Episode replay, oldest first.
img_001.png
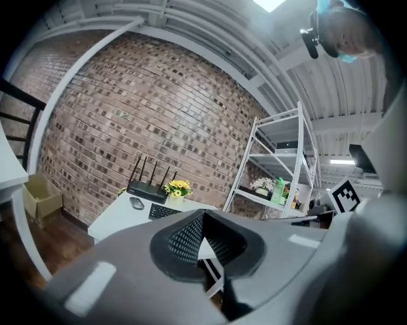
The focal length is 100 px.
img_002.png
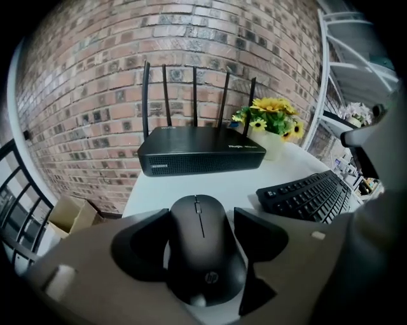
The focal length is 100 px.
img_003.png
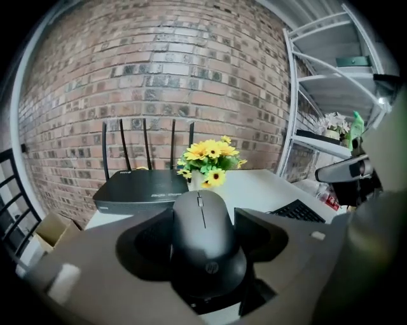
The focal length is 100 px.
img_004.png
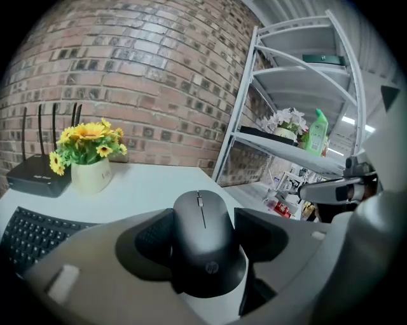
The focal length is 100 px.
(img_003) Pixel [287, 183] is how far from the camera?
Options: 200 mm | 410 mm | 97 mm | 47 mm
410 mm
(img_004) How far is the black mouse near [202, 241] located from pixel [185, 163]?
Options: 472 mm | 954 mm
472 mm
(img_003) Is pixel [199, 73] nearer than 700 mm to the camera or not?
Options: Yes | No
Yes
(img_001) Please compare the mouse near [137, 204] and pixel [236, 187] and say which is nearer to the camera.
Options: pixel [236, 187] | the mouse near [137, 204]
the mouse near [137, 204]
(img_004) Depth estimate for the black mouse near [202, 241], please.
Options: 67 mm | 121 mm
67 mm
